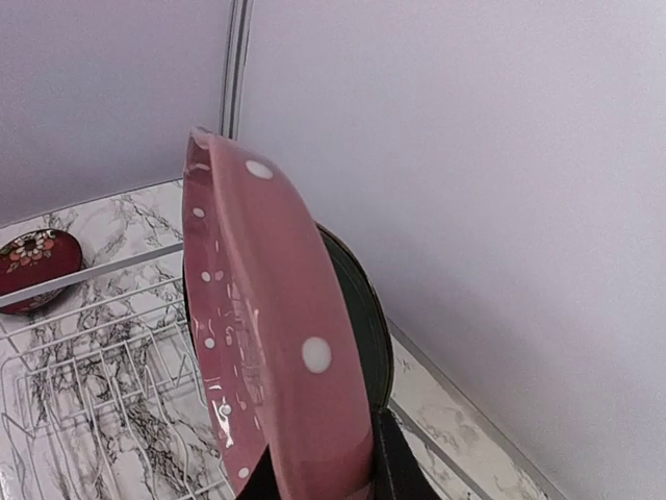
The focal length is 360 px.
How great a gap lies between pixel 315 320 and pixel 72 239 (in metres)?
0.50

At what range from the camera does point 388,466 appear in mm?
65

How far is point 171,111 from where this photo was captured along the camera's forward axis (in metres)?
0.59

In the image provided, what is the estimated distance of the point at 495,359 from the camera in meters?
0.34

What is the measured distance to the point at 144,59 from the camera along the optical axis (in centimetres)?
49.7

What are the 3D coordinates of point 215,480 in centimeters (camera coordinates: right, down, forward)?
(-9.6, 20.5, 26.1)

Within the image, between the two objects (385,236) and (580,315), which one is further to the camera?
(385,236)

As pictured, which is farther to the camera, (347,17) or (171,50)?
(171,50)

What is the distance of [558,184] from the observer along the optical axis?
252 millimetres

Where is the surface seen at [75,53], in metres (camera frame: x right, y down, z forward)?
(-0.392, -0.305, 0.412)

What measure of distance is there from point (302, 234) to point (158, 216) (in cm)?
51.6

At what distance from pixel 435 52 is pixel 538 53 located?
0.11m

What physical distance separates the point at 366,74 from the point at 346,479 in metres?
0.41

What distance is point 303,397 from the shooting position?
0.06 m

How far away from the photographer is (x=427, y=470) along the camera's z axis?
11.82 inches

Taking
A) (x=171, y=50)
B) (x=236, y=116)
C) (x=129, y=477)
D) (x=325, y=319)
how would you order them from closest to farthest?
(x=325, y=319) < (x=129, y=477) < (x=171, y=50) < (x=236, y=116)

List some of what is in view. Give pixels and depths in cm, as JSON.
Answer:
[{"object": "plate", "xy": [261, 345], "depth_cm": 6.0}]

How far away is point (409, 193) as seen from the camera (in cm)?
38.6
